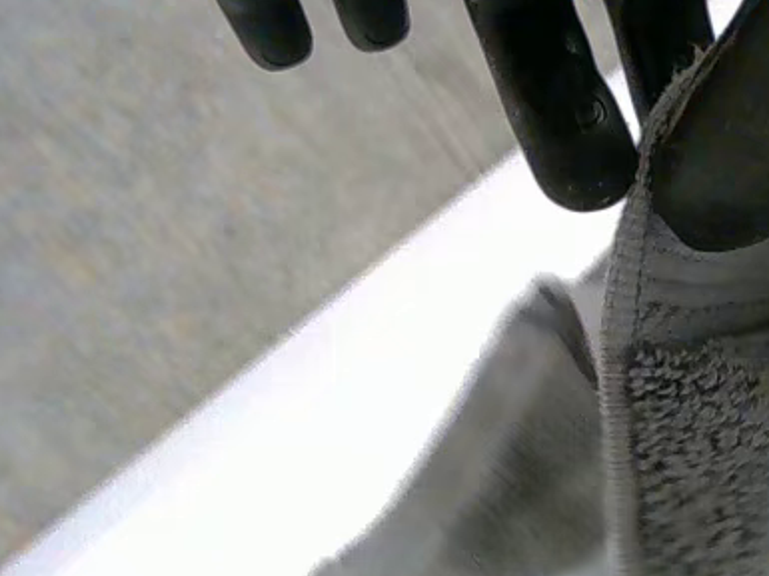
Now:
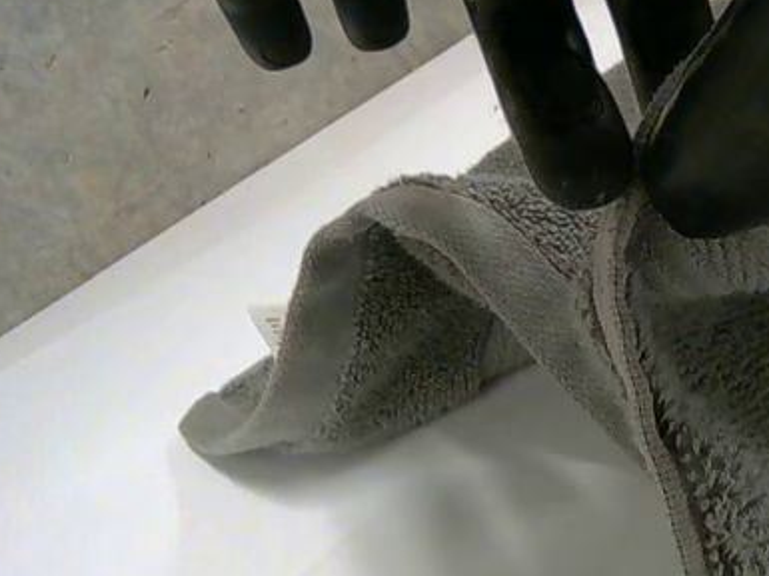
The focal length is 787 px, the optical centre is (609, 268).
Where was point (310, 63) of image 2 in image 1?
[380, 185]
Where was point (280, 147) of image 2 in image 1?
[357, 269]
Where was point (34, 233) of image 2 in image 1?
[132, 379]
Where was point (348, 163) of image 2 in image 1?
[428, 284]
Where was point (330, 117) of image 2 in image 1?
[402, 235]
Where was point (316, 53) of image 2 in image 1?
[385, 175]
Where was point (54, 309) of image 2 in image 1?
[154, 452]
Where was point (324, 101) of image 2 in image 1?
[395, 220]
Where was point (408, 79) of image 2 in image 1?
[472, 193]
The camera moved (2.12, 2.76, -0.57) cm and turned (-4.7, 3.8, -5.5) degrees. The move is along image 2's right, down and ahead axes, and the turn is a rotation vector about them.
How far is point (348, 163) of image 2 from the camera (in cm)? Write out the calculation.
Same point in image 1: (428, 284)
Lens distortion: small
Without the rotation = (428, 284) rotated by (4.7, -3.8, 5.5) degrees = (374, 199)
Parallax in y = 199 - 163 = 36 px
Pixels from centre = 199 - 268 = -69 px
Depth = (focal length * move down - pixels from centre * move ahead) / parallax = (787 * 2.76 - (-69) * (-0.57)) / 36 = (2172.12 - 39.33) / 36 = 2132.79 / 36 = 59.2 cm
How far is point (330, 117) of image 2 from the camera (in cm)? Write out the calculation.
Same point in image 1: (402, 235)
Lens distortion: small
Without the rotation = (402, 235) rotated by (4.7, -3.8, 5.5) degrees = (351, 146)
Parallax in y = 146 - 117 = 29 px
Pixels from centre = 146 - 268 = -122 px
Depth = (focal length * move down - pixels from centre * move ahead) / parallax = (787 * 2.76 - (-122) * (-0.57)) / 29 = (2172.12 - 69.54) / 29 = 2102.58 / 29 = 72.5 cm
